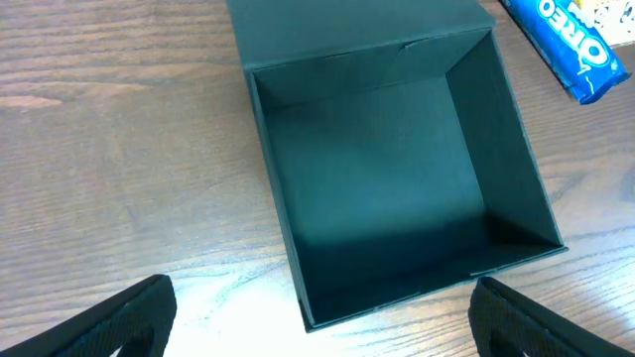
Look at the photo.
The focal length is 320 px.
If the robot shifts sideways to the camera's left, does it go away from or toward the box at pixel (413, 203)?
away from
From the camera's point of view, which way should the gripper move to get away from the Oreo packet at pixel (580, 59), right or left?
left
